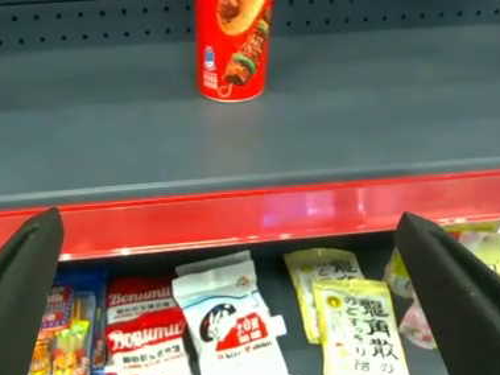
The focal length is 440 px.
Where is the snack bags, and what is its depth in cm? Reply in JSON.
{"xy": [220, 350], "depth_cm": 65.6}
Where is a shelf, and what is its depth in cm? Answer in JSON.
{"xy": [173, 145], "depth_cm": 35.9}
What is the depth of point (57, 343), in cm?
66.8
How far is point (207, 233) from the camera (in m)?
0.324
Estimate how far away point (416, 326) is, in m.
0.685
